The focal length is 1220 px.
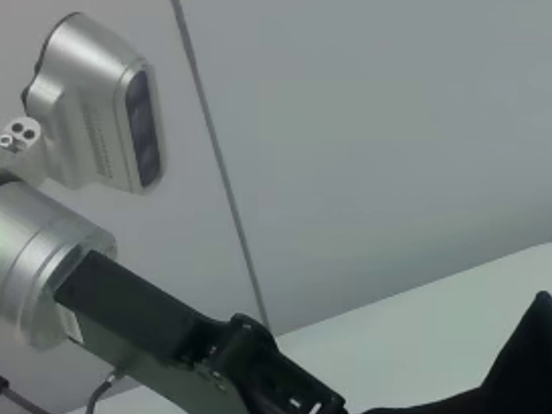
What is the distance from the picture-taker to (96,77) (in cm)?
54.6

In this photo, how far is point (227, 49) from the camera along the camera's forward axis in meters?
0.841

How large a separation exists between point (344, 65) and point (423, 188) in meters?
0.108

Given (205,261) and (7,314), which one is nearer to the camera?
(7,314)

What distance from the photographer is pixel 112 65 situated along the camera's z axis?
1.792ft

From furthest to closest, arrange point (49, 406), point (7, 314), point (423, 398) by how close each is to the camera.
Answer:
point (49, 406) > point (423, 398) > point (7, 314)

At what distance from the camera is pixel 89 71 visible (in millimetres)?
546

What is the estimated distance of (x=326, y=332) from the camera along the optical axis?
31.56 inches

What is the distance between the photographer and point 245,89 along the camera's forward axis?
849mm

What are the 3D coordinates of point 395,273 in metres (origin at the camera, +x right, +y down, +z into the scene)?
(0.088, 0.049, 0.902)

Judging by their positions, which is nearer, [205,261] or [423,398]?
[423,398]

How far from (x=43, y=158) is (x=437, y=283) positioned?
36.1cm

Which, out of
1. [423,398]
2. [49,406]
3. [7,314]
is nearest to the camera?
[7,314]

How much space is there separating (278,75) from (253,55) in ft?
0.070

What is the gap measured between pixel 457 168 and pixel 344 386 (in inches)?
10.28

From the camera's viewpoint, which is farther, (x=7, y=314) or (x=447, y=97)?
(x=447, y=97)

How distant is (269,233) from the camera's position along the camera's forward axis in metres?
0.872

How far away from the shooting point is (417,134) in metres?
0.885

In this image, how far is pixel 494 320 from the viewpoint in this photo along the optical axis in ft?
2.418

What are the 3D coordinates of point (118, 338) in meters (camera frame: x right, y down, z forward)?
(-0.063, 0.053, 0.497)

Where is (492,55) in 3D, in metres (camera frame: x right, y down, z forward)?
(0.156, -0.110, 0.888)

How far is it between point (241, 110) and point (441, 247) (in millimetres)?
183

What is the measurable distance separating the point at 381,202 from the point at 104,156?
13.80 inches
